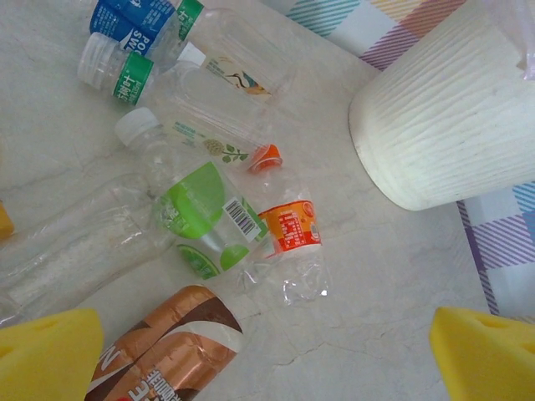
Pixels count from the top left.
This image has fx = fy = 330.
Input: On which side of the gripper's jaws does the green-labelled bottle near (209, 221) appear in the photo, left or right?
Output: Left.
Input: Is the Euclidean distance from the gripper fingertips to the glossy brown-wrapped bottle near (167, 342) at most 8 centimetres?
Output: Nope.
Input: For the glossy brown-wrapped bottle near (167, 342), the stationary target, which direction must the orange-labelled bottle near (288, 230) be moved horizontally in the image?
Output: Left.
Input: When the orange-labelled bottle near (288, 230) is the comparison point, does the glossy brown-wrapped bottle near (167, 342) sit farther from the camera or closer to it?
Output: Closer.
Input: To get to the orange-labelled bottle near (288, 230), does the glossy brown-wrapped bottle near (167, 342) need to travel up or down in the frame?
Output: Up.
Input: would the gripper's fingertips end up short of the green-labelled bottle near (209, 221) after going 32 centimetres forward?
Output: Nope.
